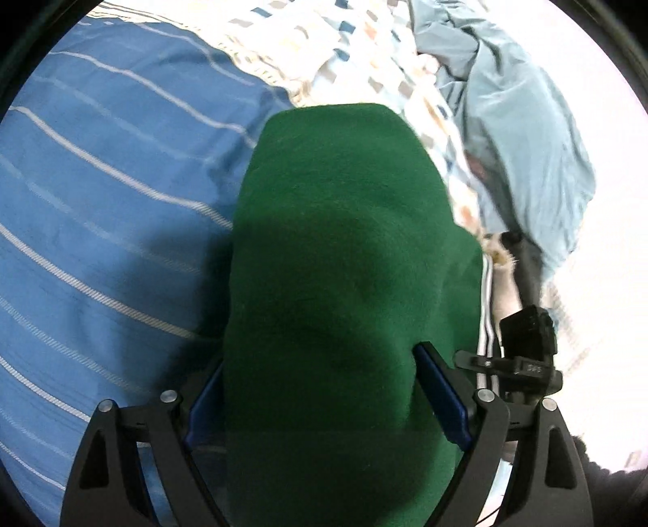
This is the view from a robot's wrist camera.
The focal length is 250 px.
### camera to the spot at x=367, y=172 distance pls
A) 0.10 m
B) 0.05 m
A

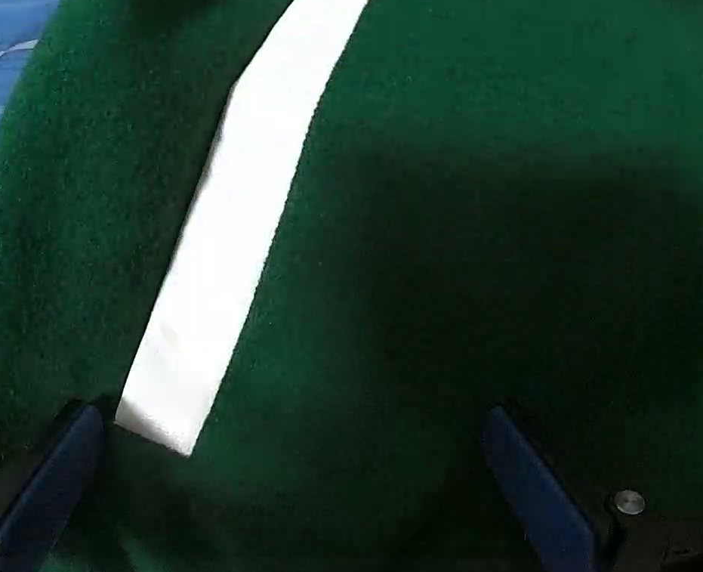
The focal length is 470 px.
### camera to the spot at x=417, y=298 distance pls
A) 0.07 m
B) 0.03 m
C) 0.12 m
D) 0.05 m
C

